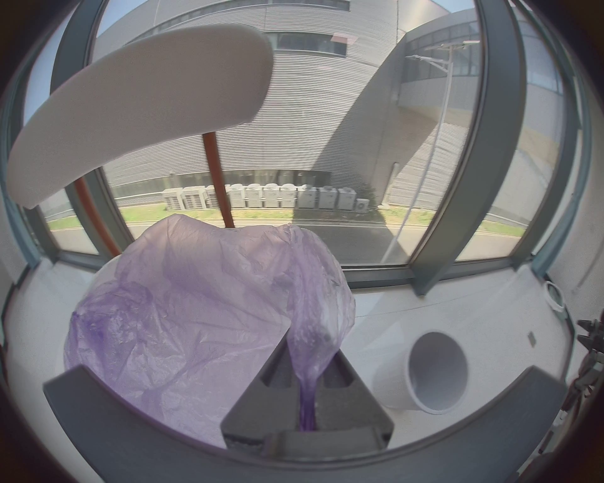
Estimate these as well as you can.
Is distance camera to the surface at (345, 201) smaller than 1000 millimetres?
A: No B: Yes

B

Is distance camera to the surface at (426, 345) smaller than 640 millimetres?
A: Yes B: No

A

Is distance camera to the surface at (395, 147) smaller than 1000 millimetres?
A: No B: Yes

B

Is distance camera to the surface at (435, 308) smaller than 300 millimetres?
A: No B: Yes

A

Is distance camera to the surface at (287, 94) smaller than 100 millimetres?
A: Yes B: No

B

